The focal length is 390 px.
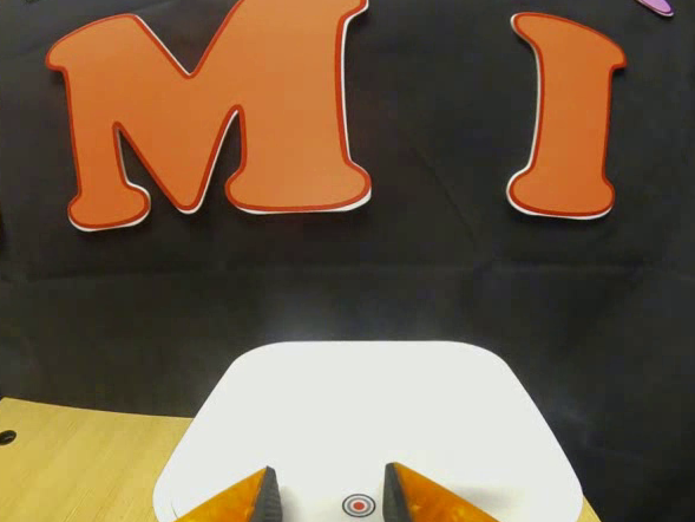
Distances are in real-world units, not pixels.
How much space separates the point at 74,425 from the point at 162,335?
0.323m

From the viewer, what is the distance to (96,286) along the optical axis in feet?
1.343

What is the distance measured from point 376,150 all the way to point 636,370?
0.530 m

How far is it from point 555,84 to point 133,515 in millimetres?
769

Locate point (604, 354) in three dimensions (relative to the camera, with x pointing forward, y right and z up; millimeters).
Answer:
(482, 413, -147)

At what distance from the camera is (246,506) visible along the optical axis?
9.9 cm

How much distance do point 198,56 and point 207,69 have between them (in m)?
0.021

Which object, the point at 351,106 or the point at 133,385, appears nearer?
the point at 351,106

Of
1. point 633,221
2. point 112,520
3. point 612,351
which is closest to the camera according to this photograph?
point 112,520

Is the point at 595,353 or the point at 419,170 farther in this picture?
the point at 595,353

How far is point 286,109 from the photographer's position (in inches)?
13.07

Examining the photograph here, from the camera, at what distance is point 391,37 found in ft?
1.020

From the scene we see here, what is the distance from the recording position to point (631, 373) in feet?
1.478

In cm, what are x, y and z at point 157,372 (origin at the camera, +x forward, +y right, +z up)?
(48.0, -27.9, -17.7)

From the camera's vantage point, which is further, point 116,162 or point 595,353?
point 595,353

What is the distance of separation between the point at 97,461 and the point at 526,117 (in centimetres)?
77.5

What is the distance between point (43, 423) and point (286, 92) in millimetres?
736

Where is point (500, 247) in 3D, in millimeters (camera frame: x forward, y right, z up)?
(412, 176, 23)

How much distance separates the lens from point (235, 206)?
1.228 feet

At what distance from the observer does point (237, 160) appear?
0.351 m

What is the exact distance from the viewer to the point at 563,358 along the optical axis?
49.5 centimetres

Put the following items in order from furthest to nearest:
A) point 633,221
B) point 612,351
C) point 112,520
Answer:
1. point 612,351
2. point 633,221
3. point 112,520

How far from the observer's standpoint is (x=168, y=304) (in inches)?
16.76
